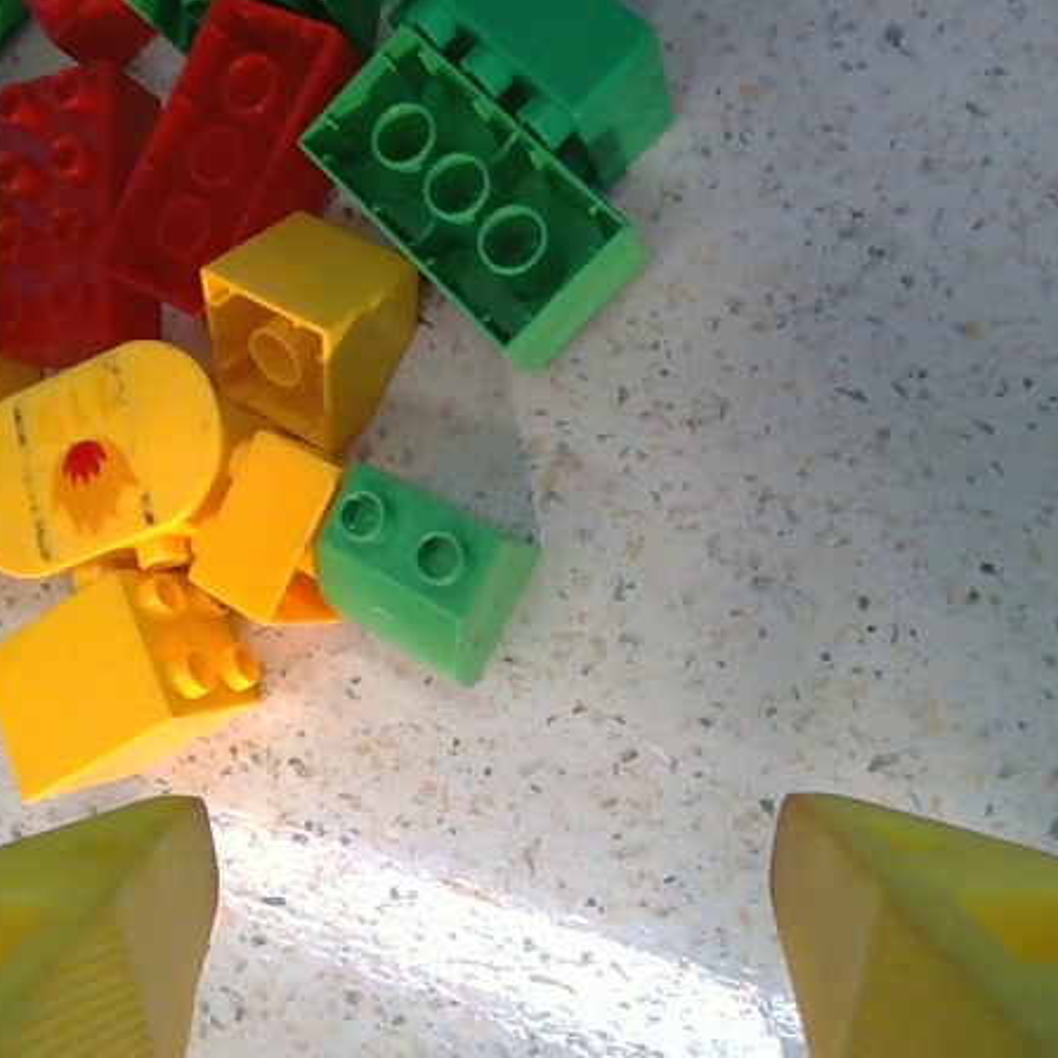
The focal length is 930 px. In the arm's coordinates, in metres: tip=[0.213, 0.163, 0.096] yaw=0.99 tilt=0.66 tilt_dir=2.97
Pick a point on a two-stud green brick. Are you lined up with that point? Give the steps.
Two-stud green brick: pixel (430, 570)
Spot straight below the gripper: (627, 744)
Error right in the picture ≈ -0.028 m
Error up in the picture ≈ 0.032 m
Picture right, in the arm's axes = (cos(yaw), sin(yaw)) = (cos(0.99), sin(0.99)) = (0.549, 0.836)
Picture up, in the arm's axes = (-sin(yaw), cos(yaw)) = (-0.836, 0.549)
Move = error right × picture right + error up × picture up = -0.028 × (0.549, 0.836) + 0.032 × (-0.836, 0.549) = (-0.042, -0.006) m
Target = tip + move = (0.213, 0.163) + (-0.042, -0.006) = (0.171, 0.157) m
Length of the move = √((-0.042)² + (-0.006)²) = 0.042 m
Lined up (within 0.02 m)? 0.042 ≥ 0.02, so no
